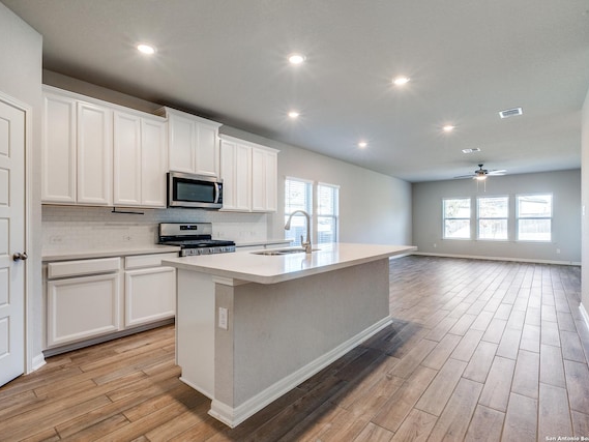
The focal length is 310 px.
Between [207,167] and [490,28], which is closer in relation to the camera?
[490,28]

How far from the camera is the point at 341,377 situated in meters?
2.29

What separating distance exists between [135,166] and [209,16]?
1777mm

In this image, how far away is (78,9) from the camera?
2180mm

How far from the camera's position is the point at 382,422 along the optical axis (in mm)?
1766

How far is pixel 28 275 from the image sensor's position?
2.40 metres

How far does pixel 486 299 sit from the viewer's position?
177 inches

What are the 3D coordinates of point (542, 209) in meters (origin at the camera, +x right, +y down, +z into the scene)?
(6.95, -0.32, 8.45)

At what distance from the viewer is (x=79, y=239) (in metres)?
3.18

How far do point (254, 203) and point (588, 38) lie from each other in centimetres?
388

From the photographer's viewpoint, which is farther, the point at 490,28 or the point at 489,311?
the point at 489,311

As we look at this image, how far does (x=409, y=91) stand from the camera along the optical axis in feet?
11.0

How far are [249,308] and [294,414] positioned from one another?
0.68 metres

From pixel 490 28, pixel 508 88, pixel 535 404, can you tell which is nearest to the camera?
pixel 535 404

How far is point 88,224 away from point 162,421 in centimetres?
227

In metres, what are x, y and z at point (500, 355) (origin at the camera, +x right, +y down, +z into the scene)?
(1.78, 1.16, 2.63)

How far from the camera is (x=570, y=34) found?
233 centimetres

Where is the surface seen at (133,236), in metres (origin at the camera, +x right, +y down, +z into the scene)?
(-1.83, 0.18, 3.57)

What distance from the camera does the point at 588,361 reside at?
8.05 ft

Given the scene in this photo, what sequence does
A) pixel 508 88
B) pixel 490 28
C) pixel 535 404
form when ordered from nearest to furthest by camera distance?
1. pixel 535 404
2. pixel 490 28
3. pixel 508 88

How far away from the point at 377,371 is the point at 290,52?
2702 mm

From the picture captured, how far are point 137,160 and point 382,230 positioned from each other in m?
6.90

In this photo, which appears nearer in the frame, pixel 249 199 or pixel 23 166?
pixel 23 166
